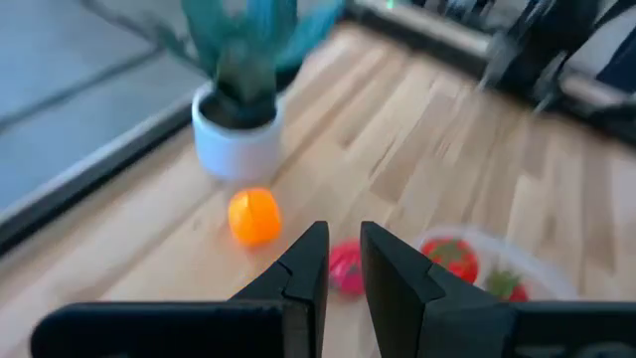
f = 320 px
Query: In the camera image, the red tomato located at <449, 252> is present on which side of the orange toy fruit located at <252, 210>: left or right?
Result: right
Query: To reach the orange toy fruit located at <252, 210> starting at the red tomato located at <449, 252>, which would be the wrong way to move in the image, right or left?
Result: right
